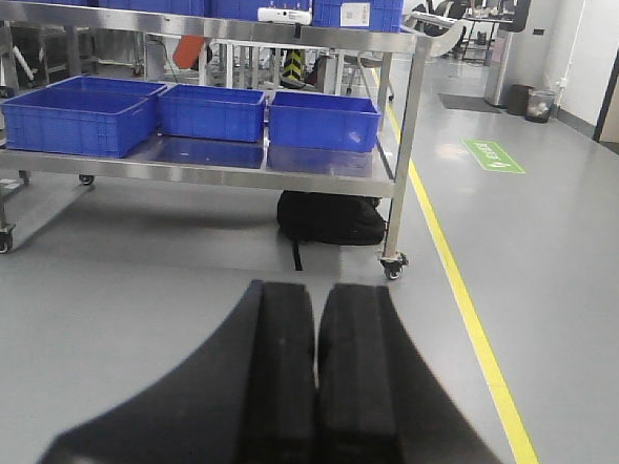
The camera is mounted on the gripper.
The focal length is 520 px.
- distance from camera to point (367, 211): 2.18 metres.
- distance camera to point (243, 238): 2.11 metres.
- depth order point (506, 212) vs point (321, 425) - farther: Point (506, 212).
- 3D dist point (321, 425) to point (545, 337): 1.84 metres.
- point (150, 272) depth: 1.84 metres.
